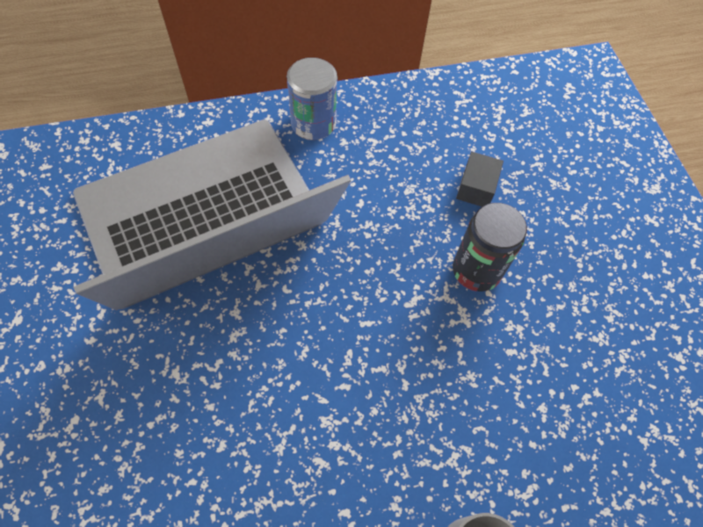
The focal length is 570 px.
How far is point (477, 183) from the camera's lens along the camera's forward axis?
0.85 m

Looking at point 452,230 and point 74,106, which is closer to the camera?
point 452,230

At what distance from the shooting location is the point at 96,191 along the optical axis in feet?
2.80

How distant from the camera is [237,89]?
6.700ft

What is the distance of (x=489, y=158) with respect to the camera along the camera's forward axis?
87.4cm

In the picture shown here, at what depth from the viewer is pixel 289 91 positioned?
0.86m

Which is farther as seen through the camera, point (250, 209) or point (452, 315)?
point (250, 209)

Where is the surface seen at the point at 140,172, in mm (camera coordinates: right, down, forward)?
(-323, -139, 873)

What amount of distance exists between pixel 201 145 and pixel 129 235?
0.611 ft

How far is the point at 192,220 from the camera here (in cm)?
83.7

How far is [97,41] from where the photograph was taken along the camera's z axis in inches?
90.37

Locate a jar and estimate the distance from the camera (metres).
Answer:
[489, 246], 0.705 metres

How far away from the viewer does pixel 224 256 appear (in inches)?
29.60

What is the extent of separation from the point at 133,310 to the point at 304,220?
26.6 cm

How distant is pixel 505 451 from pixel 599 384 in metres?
0.16

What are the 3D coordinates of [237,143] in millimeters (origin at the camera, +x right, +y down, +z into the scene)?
(-180, -190, 905)

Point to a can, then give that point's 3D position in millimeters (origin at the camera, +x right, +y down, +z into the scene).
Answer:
(312, 97), at (-57, -243, 839)

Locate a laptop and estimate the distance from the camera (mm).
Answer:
[192, 208], 846 mm

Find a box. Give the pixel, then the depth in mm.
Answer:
(480,179), 855 mm

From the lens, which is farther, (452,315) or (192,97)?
(192,97)

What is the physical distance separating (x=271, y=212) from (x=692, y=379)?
602 mm
